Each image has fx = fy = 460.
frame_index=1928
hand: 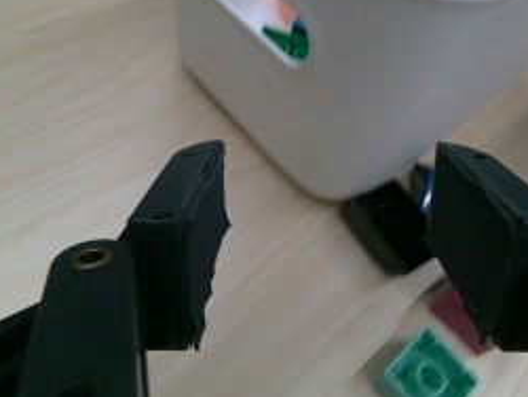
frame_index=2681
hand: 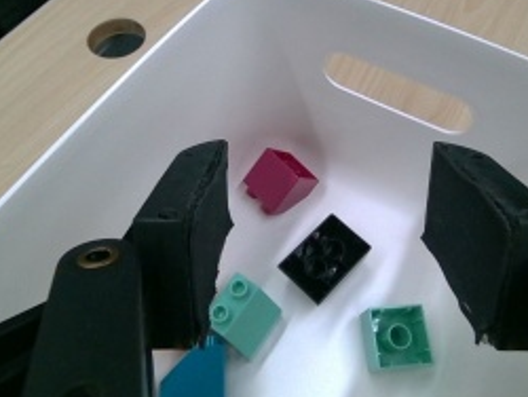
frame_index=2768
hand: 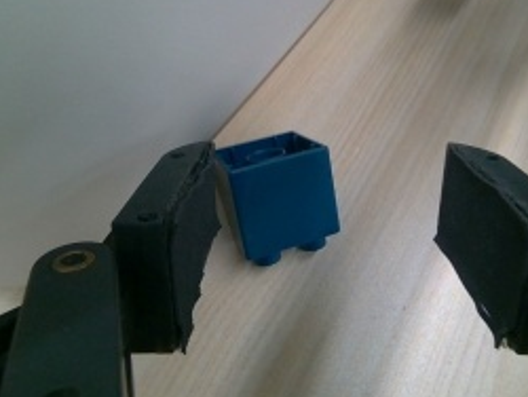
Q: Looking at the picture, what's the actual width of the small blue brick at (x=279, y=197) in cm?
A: 3.3
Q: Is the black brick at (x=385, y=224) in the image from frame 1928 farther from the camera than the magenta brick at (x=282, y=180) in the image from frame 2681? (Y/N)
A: N
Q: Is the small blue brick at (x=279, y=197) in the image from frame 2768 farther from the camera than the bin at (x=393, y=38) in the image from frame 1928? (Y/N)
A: N
